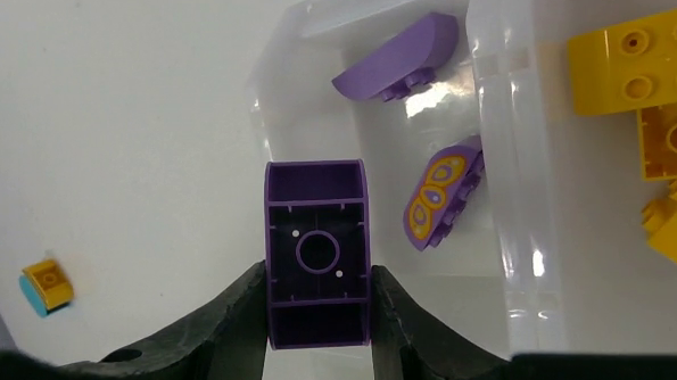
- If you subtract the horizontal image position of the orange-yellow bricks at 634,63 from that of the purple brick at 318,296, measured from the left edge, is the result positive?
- no
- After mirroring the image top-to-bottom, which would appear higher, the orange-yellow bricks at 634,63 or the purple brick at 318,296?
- the purple brick
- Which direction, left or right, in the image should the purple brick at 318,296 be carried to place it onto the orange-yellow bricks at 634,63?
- right
